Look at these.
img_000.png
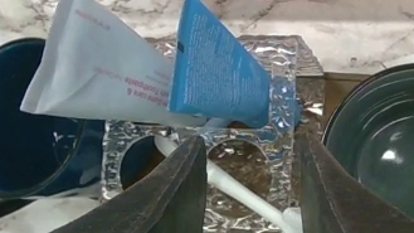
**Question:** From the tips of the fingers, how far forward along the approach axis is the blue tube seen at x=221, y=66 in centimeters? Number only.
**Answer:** 5.3

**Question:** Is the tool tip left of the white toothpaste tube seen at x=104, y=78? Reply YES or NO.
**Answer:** NO

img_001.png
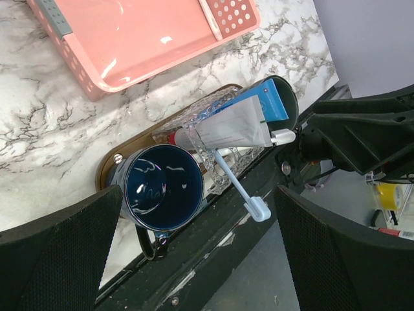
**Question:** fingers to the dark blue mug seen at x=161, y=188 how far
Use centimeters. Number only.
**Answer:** 18.7

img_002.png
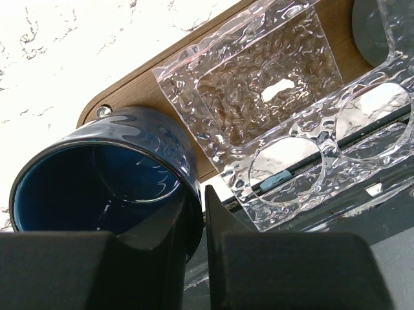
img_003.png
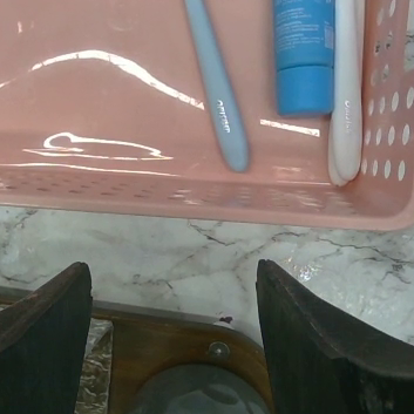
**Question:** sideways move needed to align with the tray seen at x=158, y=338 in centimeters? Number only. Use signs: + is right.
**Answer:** -1.2

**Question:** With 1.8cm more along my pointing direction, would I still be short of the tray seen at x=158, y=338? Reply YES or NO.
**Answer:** YES

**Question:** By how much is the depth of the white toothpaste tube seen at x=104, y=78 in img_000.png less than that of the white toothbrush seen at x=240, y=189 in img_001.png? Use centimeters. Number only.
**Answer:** 9.6

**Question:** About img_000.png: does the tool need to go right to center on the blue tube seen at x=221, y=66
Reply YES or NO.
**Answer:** NO

